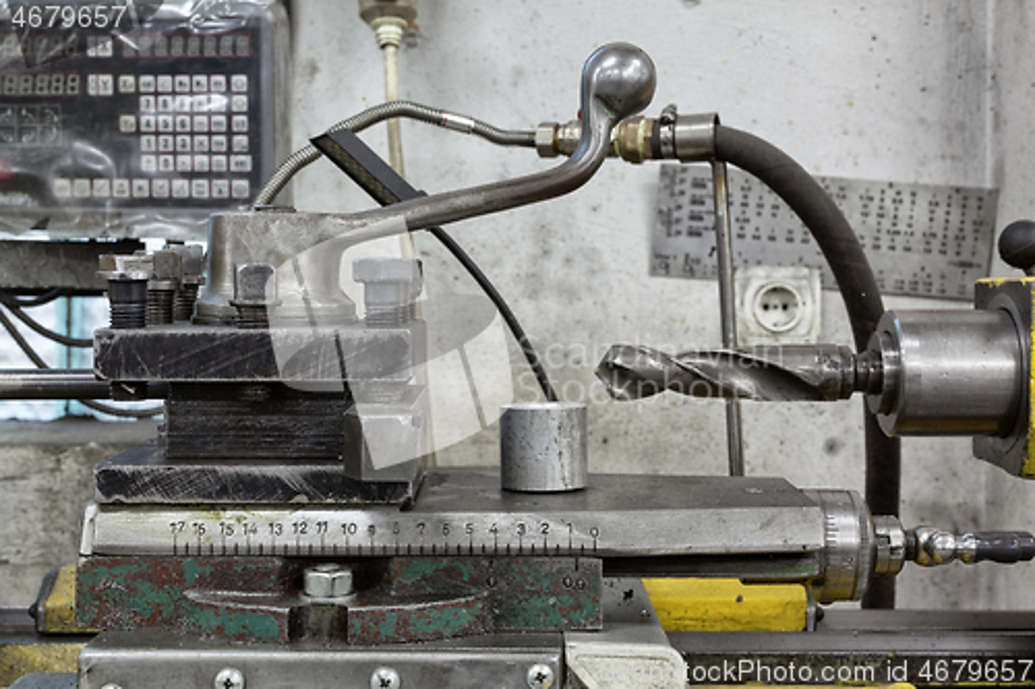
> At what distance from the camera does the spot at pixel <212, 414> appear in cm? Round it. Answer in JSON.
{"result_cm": 49}
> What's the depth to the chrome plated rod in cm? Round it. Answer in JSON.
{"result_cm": 64}
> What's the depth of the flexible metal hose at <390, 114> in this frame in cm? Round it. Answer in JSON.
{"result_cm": 60}
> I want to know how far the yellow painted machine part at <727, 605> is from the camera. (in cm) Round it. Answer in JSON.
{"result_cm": 60}
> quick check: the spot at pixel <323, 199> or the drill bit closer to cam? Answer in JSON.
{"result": "drill bit"}
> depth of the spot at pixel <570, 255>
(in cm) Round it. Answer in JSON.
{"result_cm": 84}
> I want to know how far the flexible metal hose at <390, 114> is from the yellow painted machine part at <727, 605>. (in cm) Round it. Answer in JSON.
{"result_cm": 28}
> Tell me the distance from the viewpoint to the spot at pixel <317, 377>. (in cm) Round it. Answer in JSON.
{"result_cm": 48}
